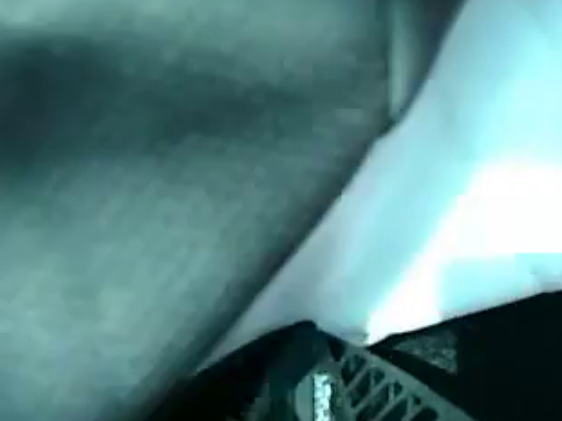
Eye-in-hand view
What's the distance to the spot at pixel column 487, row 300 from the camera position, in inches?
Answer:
I'd say 5.1 inches.
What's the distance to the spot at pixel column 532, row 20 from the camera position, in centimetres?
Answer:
Roughly 11.5 centimetres.
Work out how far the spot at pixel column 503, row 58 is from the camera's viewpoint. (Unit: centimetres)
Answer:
I'd estimate 11.7 centimetres.
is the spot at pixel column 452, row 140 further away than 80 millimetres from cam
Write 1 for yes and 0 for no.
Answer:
1
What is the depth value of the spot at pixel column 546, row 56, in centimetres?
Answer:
11.7 centimetres or so.
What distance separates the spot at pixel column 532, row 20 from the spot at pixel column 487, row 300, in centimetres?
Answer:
That's roughly 4.4 centimetres.
